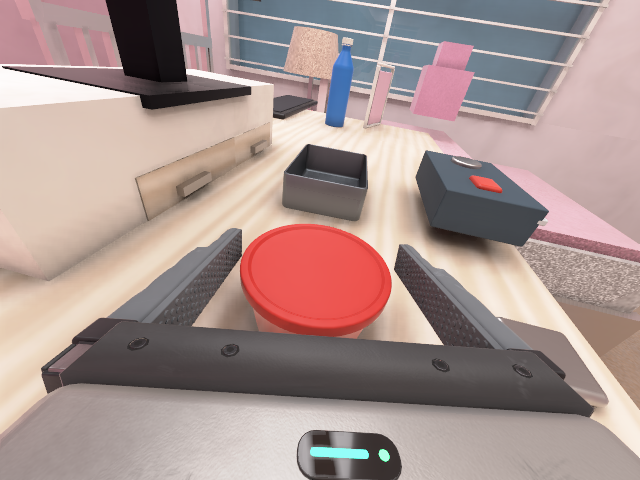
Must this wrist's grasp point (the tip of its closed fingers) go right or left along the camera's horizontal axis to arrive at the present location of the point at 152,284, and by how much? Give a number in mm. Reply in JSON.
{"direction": "left", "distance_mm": 76}

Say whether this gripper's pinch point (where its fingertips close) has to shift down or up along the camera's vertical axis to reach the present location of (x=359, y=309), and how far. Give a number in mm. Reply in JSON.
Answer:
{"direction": "down", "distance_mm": 33}

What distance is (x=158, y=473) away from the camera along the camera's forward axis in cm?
4.1

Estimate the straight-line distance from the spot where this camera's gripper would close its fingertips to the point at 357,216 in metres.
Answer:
0.142

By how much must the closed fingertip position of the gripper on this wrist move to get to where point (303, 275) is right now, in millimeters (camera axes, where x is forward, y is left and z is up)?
(-43, 11, -15)

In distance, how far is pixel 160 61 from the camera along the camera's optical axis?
0.298m

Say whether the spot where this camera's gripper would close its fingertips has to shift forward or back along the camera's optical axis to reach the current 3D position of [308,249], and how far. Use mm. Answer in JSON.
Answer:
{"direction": "back", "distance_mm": 20}

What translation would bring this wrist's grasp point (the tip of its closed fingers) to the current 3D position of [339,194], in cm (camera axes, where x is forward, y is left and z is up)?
(11.2, -2.5, 6.7)

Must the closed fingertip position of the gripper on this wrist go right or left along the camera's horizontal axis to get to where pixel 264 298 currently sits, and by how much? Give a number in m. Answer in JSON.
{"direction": "left", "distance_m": 0.032}

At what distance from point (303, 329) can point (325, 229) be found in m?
0.098

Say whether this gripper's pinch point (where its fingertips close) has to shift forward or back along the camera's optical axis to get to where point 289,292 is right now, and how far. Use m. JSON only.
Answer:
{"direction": "back", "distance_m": 0.057}

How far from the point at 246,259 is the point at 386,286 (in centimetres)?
9.5

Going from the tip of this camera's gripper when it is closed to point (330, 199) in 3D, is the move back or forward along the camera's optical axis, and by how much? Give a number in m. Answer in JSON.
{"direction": "forward", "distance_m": 0.118}

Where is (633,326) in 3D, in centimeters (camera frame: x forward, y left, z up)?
(88.6, -111.2, -30.7)

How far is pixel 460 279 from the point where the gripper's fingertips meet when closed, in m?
0.169

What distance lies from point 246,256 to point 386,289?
96 millimetres

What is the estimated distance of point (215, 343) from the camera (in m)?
0.069

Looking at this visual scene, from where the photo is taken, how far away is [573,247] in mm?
835

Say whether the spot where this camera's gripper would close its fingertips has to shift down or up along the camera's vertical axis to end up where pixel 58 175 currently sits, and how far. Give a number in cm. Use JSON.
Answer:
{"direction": "up", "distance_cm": 5.6}

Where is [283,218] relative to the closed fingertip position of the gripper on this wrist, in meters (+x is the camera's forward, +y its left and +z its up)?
(0.114, 0.047, 0.036)
